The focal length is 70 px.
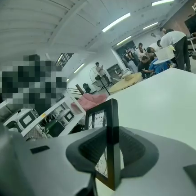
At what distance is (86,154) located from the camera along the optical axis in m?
0.070

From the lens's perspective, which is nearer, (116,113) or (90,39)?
(116,113)

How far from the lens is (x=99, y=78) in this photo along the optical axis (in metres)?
2.470

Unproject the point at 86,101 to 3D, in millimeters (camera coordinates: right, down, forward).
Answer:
(-330, 110, 1973)

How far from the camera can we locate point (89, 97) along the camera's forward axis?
206.4cm

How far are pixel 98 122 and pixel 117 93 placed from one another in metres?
0.493

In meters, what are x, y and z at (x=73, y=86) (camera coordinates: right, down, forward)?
(-2.134, -0.985, 5.953)

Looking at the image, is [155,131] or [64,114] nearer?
[155,131]

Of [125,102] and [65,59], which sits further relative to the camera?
[65,59]

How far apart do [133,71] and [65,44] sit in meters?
3.350

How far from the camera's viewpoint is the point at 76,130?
52.78 inches

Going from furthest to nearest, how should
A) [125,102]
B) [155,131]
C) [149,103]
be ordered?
[125,102] → [149,103] → [155,131]

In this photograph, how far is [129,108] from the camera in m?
0.302

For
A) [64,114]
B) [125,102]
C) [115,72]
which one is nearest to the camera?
[125,102]

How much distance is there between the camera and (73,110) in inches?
65.95

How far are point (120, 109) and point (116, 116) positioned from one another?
0.812 ft

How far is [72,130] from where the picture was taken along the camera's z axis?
1331mm

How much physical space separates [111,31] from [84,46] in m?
1.605

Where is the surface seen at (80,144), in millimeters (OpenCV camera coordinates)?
(-22, 53, 70)

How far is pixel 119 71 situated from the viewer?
12.862 ft

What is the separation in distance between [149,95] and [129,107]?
11.8cm

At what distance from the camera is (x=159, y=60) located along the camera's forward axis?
953 mm

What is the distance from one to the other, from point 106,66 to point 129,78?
12.187ft
